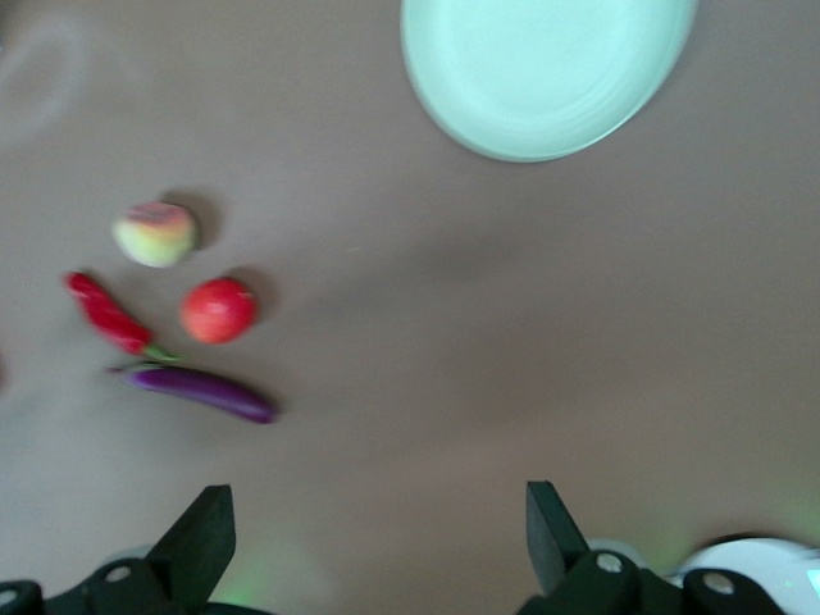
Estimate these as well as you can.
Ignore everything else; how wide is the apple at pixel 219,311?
8.7 centimetres

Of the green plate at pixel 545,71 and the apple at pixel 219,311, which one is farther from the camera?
the apple

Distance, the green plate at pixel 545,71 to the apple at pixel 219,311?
41.5 centimetres

